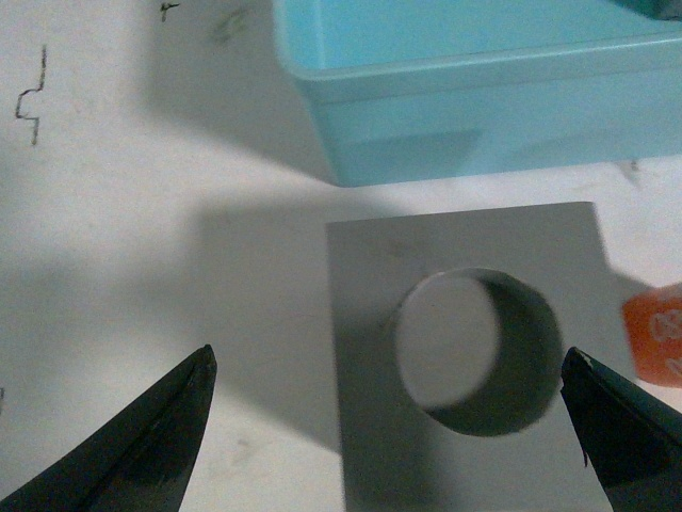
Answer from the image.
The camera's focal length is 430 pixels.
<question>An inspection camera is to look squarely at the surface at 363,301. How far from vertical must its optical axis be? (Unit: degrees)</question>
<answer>About 3°.</answer>
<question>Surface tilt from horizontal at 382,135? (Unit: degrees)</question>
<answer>About 83°.</answer>
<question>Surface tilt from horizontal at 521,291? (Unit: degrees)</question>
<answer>About 70°.</answer>
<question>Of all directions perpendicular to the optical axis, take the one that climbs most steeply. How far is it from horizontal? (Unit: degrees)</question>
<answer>About 16°.</answer>
